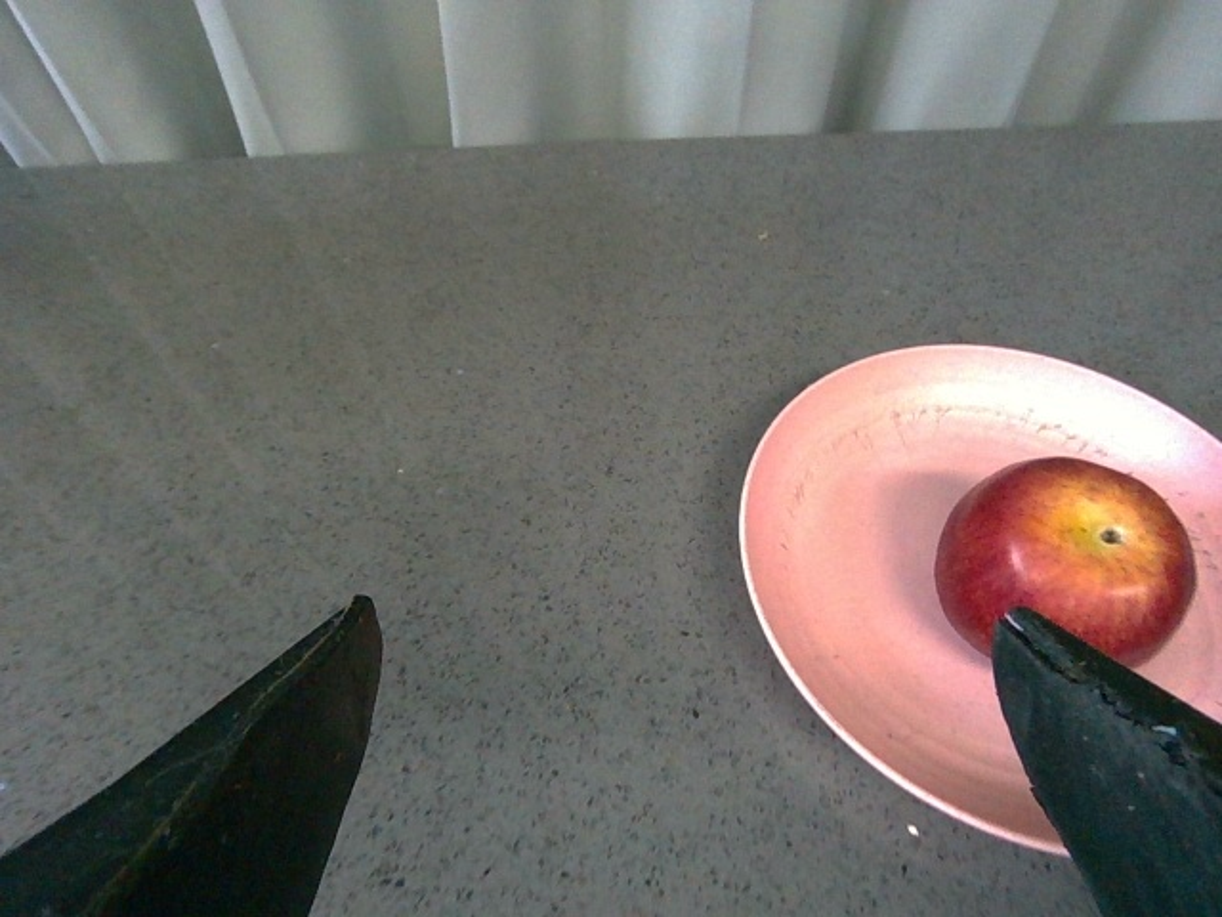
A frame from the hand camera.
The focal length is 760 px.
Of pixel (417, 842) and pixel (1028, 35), pixel (1028, 35) is higher.
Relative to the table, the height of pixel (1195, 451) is 21 mm.
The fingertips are 192 mm off the table.
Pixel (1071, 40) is 56 mm above the table.
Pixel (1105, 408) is 20 mm above the table.
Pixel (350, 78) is 59 mm above the table.
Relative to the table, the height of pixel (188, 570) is 0 mm.
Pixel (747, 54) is 62 mm above the table.
